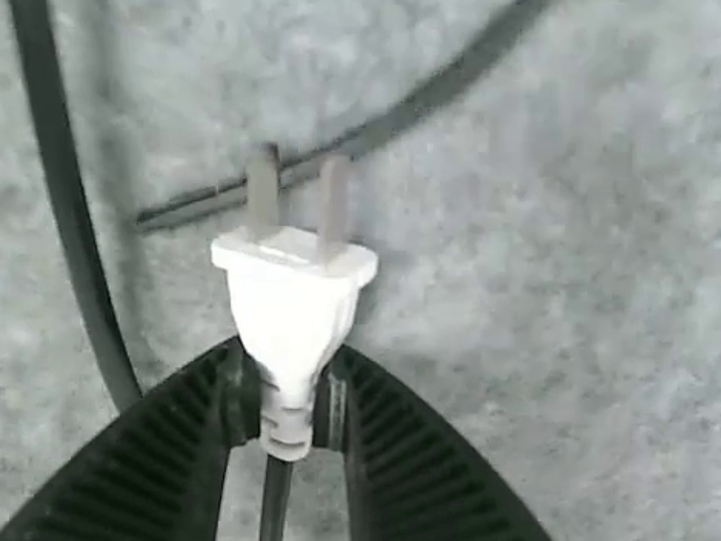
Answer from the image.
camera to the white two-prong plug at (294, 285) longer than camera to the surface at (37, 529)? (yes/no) yes
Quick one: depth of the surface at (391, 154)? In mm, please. approximately 114 millimetres
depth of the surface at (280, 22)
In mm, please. approximately 103 millimetres
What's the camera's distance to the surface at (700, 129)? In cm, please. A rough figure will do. approximately 12 centimetres
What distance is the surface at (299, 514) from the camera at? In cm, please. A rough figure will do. approximately 15 centimetres
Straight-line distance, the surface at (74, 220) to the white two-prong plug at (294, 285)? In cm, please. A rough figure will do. approximately 4 centimetres
